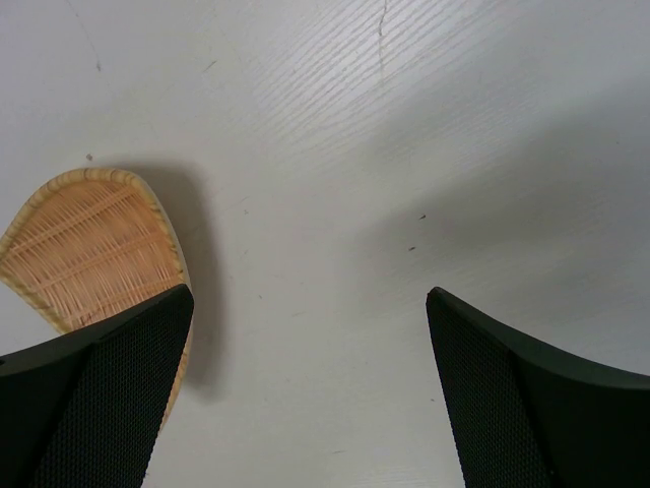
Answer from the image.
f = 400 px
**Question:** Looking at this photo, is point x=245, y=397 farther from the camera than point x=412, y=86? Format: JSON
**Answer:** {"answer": true}

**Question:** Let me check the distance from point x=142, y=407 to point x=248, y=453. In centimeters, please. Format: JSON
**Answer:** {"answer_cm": 33.3}

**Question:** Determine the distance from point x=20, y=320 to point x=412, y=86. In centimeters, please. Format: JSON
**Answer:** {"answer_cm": 50.3}

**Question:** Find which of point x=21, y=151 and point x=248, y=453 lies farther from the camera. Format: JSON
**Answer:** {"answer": "point x=248, y=453"}

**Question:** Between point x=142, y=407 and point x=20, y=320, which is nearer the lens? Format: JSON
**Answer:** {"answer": "point x=142, y=407"}

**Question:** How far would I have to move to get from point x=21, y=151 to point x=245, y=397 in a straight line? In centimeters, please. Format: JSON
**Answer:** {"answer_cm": 29.4}

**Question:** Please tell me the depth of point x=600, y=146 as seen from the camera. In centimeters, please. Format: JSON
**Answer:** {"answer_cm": 19.3}

